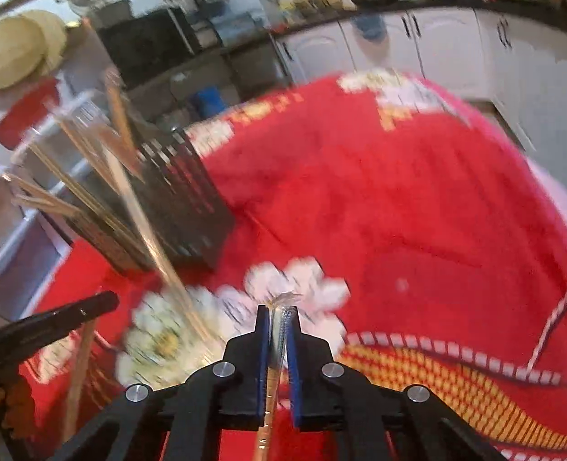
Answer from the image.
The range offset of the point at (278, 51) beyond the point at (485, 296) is fifty-five inches.
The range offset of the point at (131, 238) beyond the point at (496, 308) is five inches.
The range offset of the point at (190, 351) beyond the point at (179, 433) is six inches.
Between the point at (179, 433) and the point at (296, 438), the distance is four inches.
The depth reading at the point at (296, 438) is five inches.
